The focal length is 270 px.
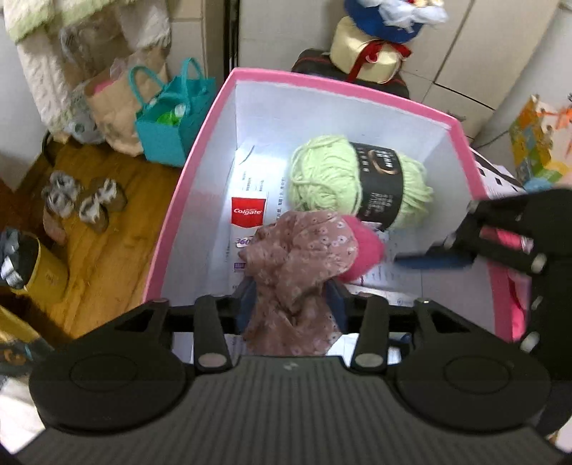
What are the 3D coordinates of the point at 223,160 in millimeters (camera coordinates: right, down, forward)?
(-55, -51, 217)

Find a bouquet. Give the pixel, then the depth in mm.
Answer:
(393, 16), 401 mm

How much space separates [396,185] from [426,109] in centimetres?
7.7

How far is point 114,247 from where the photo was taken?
2.884ft

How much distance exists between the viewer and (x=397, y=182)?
0.671 ft

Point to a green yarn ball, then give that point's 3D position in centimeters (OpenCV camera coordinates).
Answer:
[322, 175], at (2.5, -3.4, 19.9)

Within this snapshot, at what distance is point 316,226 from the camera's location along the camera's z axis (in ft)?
0.543

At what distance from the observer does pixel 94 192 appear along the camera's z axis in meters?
0.893

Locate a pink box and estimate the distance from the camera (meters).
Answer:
(186, 186), 0.139 meters

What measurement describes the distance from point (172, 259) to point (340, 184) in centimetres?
13.0

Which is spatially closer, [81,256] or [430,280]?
[430,280]

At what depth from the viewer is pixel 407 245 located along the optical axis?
0.251 meters

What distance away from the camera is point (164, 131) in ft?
2.291

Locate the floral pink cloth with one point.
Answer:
(300, 258)

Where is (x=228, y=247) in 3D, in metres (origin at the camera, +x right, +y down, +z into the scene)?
(-0.052, 0.023, 0.227)

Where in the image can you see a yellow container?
[43,275]

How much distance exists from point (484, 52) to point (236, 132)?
3.171ft

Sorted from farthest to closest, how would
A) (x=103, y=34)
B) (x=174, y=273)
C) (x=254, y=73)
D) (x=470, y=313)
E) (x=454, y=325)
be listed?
(x=103, y=34), (x=254, y=73), (x=470, y=313), (x=174, y=273), (x=454, y=325)

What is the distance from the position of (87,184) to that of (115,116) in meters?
0.464

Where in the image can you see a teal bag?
[172,118]

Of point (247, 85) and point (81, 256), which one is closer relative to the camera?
point (247, 85)

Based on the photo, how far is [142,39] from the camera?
0.695m

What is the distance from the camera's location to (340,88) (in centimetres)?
19.8
